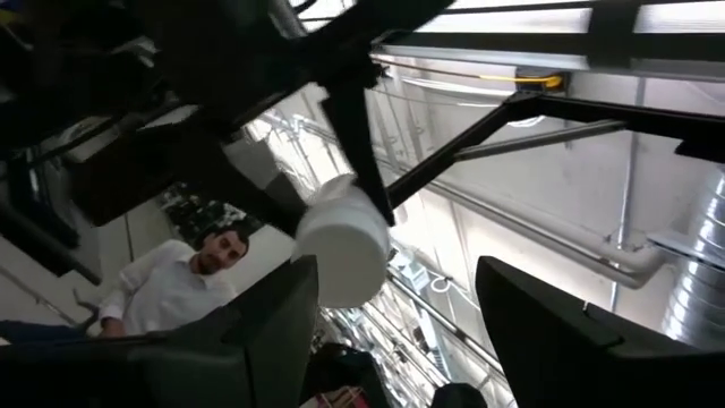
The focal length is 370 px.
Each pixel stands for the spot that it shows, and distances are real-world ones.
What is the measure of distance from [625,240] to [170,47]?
8.532 feet

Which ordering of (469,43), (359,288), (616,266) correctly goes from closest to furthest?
(359,288) → (469,43) → (616,266)

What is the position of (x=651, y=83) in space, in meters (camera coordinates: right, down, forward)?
(1.298, -0.562, 1.644)

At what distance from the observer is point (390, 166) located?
3600mm

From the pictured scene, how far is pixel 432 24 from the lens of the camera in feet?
5.04

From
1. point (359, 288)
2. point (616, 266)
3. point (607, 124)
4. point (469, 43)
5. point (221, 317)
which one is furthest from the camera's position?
point (616, 266)

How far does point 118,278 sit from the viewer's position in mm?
1483

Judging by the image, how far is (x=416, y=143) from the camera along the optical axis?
320.0cm

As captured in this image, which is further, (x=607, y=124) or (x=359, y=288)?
(x=607, y=124)

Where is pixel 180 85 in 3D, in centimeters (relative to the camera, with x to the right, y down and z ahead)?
(-7.3, -4.8, 14.3)

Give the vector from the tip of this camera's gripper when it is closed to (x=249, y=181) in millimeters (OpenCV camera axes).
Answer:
(-62, -30, 54)

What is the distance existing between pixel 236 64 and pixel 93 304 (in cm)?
174.6

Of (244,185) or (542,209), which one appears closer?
(244,185)

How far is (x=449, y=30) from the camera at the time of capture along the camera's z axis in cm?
145.7

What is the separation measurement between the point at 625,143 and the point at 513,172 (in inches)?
30.58

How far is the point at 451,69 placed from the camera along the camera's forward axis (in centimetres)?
238.1

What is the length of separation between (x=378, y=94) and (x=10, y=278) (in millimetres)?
2934

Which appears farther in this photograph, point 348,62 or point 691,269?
point 691,269

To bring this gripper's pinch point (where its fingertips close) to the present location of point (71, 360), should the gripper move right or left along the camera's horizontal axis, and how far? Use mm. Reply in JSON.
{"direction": "left", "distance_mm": 38}

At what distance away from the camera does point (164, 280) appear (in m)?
1.42

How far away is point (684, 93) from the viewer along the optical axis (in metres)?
1.55

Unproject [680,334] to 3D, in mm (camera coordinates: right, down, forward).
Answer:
(1559, 632, 1798)

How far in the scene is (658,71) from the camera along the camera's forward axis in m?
0.96

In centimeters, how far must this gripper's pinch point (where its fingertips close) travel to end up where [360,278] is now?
2.8

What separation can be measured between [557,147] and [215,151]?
2.43 meters

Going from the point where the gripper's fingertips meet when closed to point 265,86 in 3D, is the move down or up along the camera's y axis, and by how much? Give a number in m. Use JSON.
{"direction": "up", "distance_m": 0.069}

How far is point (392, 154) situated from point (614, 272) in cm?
207.0
